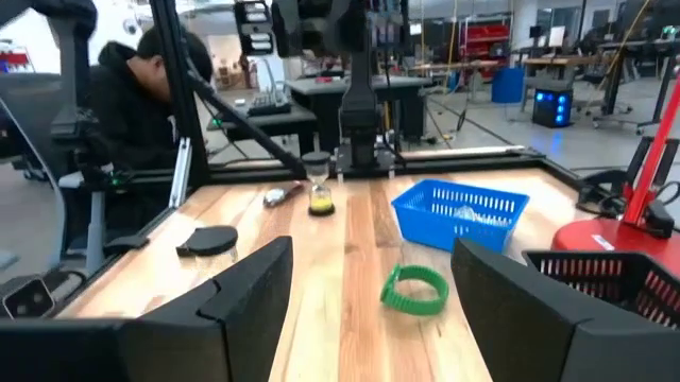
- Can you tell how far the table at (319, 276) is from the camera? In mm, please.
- Somewhere near 419mm.
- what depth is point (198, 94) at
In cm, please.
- 68.5cm from the camera.
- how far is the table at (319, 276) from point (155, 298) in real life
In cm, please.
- Looks like 19.1cm.
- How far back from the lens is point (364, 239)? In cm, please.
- The camera is 49.4cm from point (364, 239).
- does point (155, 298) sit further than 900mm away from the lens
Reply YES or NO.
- NO
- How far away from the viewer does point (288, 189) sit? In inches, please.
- Depth: 26.3in.
